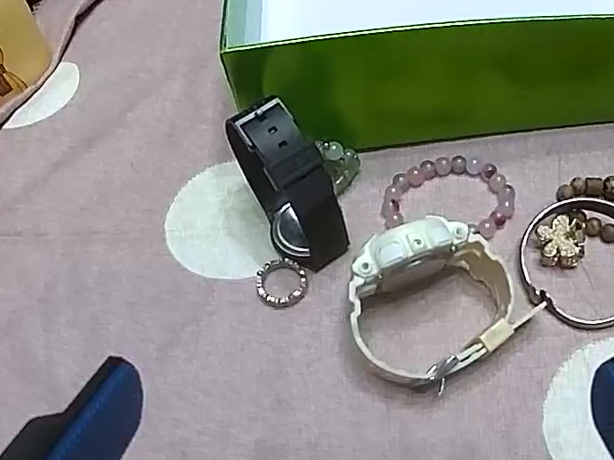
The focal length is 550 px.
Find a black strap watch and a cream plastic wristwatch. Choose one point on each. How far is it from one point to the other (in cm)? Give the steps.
Black strap watch: at (289, 183), depth ~ 20.2 cm
Cream plastic wristwatch: at (427, 299), depth ~ 22.6 cm
Offset in the image plane ~ 7.2 cm
Depth offset = 22.6 - 20.2 = 2.4 cm
Total distance = sqrt(offset in the image plane**2 + depth offset**2) = sqrt(7.2**2 + 2.4**2) = 7.6 cm
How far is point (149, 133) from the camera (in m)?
0.292
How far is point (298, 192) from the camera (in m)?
0.204
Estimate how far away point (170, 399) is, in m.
0.204
